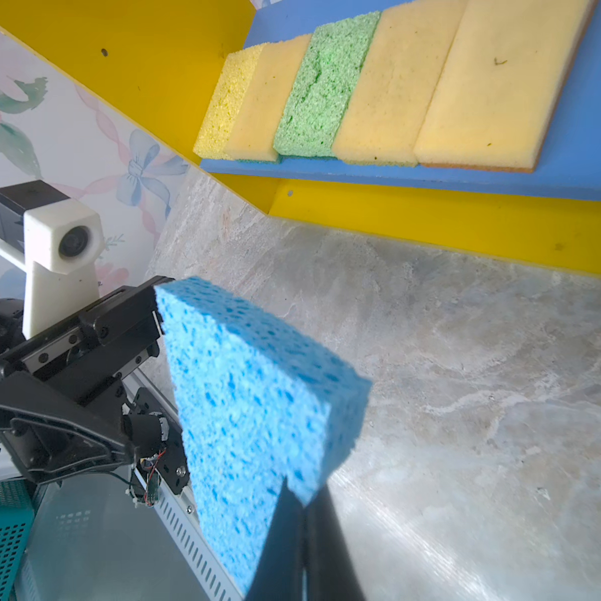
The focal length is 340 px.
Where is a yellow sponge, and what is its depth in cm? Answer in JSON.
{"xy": [241, 61], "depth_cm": 38.5}
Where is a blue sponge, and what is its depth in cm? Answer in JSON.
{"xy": [271, 399], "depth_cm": 8.1}
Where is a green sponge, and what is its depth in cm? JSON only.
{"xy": [328, 73], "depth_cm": 29.2}
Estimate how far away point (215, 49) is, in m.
0.398
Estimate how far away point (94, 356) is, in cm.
23.7
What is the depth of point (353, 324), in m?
0.407
